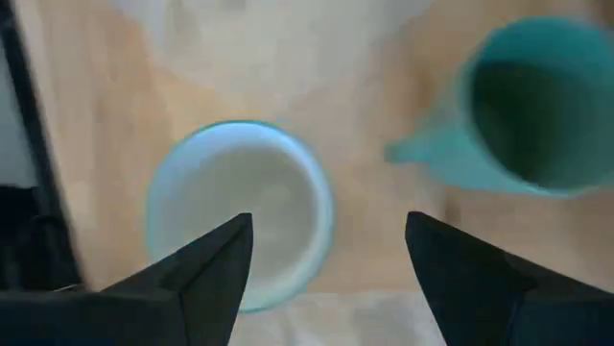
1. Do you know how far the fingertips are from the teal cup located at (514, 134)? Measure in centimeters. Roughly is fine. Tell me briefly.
The teal cup located at (514, 134) lies roughly 19 cm from the fingertips.
